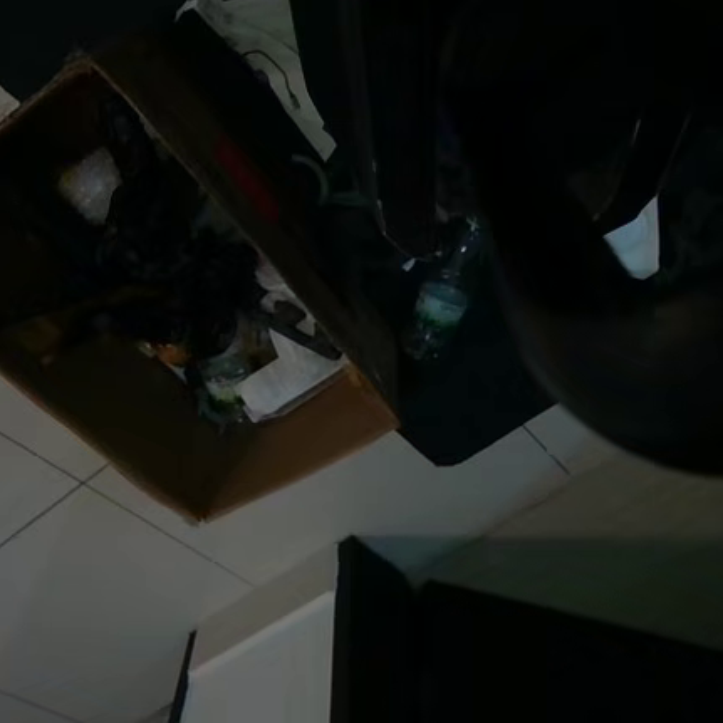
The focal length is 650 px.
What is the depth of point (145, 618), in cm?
100.9
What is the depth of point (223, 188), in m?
0.540
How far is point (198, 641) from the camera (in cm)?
101.7
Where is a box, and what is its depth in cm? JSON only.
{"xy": [140, 436], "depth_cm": 68.1}
